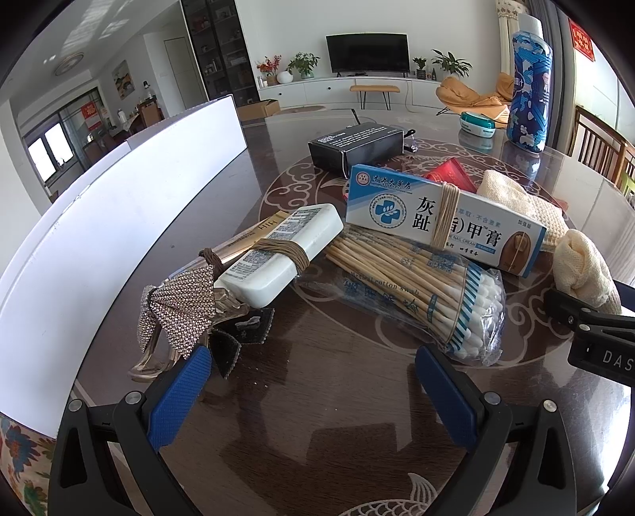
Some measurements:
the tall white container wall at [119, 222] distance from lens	0.175 m
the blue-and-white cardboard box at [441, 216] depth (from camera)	0.132 m
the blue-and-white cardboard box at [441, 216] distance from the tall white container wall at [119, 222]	0.265 m
